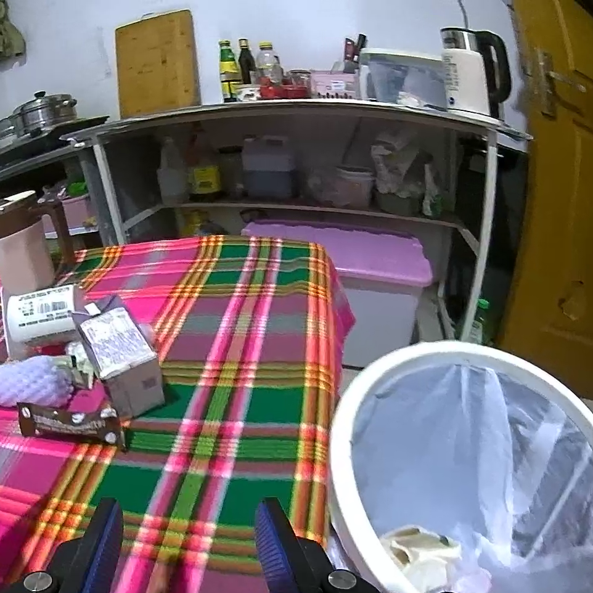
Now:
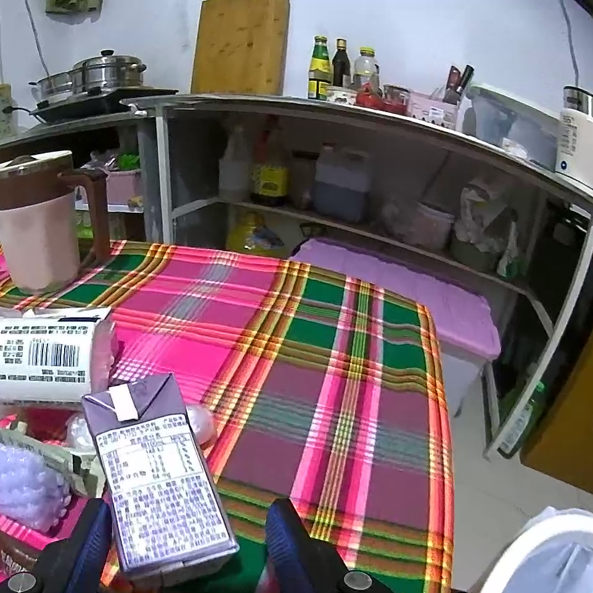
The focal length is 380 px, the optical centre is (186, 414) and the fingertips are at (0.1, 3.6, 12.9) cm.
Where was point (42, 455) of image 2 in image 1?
[53, 362]
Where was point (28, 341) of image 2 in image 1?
[35, 301]
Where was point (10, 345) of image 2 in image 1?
[25, 306]
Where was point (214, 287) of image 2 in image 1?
[154, 266]
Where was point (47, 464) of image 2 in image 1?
[57, 366]
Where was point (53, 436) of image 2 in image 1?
[58, 355]
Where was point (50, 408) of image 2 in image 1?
[54, 342]
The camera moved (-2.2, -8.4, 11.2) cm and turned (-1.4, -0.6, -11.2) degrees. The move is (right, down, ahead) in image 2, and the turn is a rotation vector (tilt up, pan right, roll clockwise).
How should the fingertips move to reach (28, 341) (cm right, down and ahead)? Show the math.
In image 1: (35, 301)
Lens distortion: too large to triangulate
Depth by eye ≈ 16.3 cm
Right of the camera ≈ -7.3 cm
Down from the camera ≈ -3.4 cm
From the fingertips = (right, down, depth) - fingertips = (-7.3, -3.4, 16.3) - (0.1, 3.6, 12.9) = (-7.4, -7.0, 3.4) cm
If I closed now, would that point be between the fingertips? no
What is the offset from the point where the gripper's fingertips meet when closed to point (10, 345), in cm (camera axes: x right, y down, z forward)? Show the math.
In image 1: (25, 306)
Lens distortion: too large to triangulate
Depth by eye ≈ 16.2 cm
Right of the camera ≈ -8.2 cm
Down from the camera ≈ -3.2 cm
From the fingertips = (right, down, depth) - fingertips = (-8.2, -3.2, 16.2) - (0.1, 3.6, 12.9) = (-8.3, -6.8, 3.3) cm
If I closed now, would that point be between the fingertips? no
